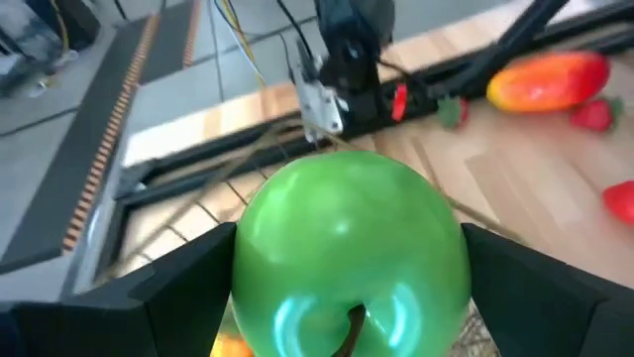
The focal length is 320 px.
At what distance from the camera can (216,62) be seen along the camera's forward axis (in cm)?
245.9

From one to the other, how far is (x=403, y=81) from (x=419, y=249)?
399 mm

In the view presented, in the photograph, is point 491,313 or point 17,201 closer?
point 491,313

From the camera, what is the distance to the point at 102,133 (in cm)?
230.0

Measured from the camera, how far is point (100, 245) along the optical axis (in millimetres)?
422

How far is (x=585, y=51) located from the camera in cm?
38.9

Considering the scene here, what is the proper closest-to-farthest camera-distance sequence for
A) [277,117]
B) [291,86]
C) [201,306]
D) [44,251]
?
[201,306] < [277,117] < [291,86] < [44,251]

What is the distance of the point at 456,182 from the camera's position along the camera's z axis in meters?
0.353

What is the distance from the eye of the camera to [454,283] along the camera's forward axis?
8.4 cm

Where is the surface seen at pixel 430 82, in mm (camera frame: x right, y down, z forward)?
(149, -134, 432)

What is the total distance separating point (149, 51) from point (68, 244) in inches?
78.23

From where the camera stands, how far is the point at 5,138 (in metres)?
2.677

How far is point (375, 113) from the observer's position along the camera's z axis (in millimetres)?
407

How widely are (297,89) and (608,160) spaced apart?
38.6 centimetres

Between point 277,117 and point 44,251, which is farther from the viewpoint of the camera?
point 44,251

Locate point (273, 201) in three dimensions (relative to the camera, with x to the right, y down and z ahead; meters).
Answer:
(-0.013, 0.005, 0.088)

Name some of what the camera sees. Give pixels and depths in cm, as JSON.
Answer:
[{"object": "green apple", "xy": [353, 252], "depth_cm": 7.9}]

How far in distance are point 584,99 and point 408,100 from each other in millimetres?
186
